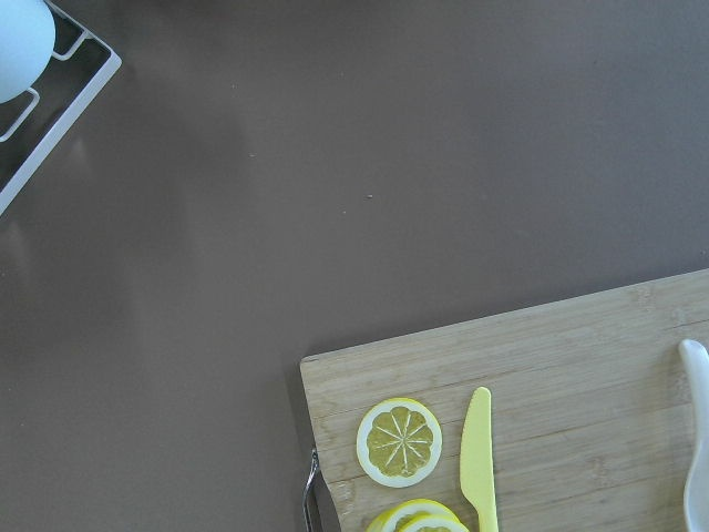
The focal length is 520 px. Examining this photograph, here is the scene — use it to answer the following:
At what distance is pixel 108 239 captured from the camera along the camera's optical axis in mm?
372

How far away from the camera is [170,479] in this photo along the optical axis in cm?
36.3

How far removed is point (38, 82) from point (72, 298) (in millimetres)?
158

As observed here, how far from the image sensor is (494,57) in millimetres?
386

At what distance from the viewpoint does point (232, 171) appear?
14.83 inches

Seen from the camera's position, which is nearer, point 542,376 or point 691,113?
point 542,376

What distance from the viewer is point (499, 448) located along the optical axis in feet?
1.162

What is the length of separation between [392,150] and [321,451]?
0.722 ft

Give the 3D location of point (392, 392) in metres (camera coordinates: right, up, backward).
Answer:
(0.026, -0.085, -0.355)

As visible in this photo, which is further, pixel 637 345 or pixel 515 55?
pixel 515 55

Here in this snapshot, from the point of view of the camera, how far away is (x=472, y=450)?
1.149 feet

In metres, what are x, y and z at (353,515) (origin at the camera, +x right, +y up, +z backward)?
(-0.001, -0.168, -0.350)

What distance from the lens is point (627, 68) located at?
388 millimetres

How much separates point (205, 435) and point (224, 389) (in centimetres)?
3.4

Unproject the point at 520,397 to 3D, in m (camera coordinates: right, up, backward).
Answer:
(0.114, -0.089, -0.357)

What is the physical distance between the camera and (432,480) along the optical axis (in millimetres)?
352

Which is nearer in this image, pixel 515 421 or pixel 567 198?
pixel 515 421

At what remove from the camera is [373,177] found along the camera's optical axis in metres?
0.379

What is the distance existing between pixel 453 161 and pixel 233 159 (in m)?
0.162

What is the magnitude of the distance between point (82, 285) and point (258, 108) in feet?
0.593

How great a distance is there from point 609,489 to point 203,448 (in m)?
0.285
